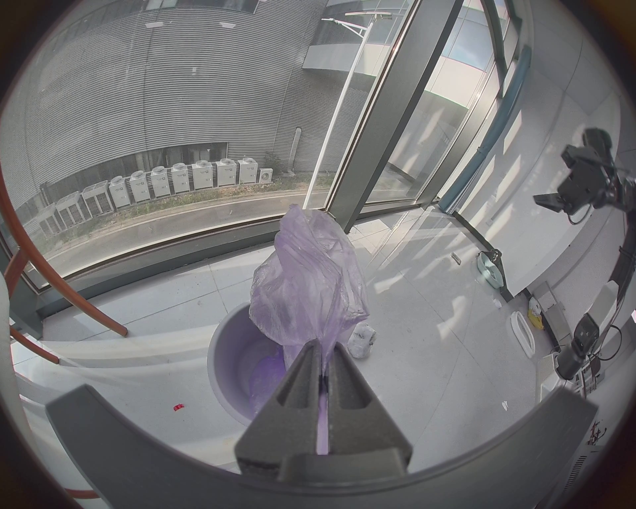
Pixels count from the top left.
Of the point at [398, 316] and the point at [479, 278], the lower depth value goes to the point at [398, 316].
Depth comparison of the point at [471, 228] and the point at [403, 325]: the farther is the point at [471, 228].
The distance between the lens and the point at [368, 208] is 113.0 cm.
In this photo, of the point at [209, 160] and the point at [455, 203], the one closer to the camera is the point at [209, 160].
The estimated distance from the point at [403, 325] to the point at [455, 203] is 241.9 cm.
